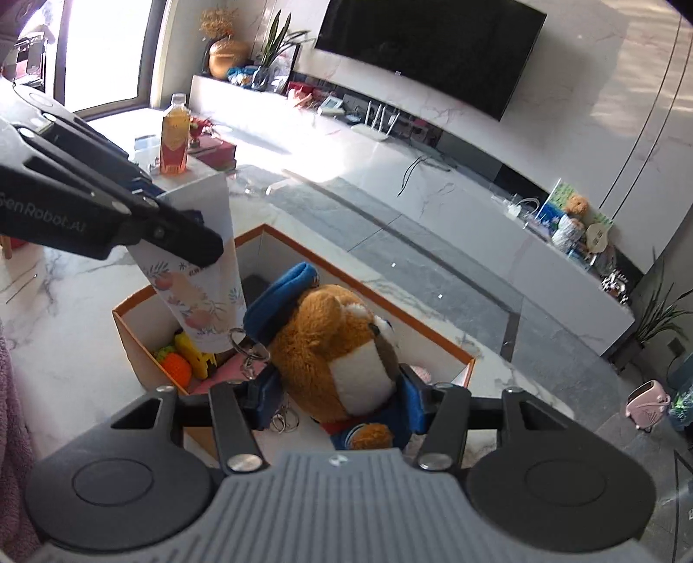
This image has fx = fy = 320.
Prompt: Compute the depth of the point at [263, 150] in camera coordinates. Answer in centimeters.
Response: 186 centimeters

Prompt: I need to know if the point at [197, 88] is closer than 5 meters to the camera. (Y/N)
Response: Y

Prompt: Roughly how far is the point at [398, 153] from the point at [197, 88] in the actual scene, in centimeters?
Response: 178 centimeters

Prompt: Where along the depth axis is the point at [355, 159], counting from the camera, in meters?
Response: 1.69 meters

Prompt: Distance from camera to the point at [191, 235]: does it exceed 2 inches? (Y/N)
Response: Y

